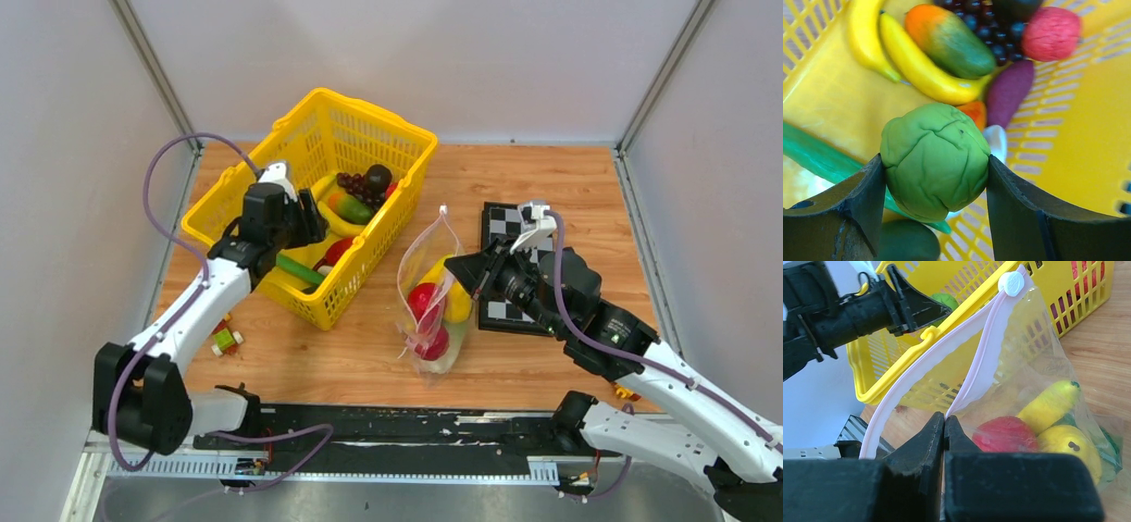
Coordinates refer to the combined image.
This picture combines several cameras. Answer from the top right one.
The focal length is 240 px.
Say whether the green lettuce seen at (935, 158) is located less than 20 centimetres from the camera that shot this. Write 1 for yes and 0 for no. 1
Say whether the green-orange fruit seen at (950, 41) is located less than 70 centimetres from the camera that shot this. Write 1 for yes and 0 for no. 1
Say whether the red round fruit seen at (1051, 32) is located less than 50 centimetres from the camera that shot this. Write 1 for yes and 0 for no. 1
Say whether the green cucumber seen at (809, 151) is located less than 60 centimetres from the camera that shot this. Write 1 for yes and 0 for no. 1
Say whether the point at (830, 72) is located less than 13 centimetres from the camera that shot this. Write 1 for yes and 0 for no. 0
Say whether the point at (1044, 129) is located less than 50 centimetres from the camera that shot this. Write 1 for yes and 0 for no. 1
